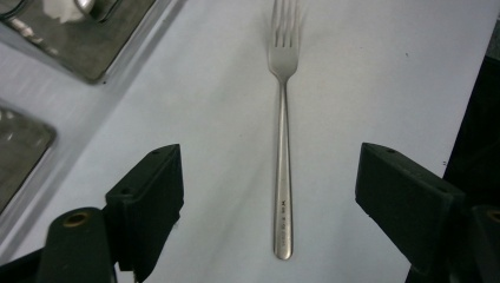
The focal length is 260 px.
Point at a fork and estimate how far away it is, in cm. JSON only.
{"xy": [283, 43], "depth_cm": 20.9}
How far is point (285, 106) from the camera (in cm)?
19.6
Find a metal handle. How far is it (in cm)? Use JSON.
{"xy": [283, 231], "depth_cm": 17.5}
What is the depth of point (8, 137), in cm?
15.7
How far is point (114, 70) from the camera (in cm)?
20.4
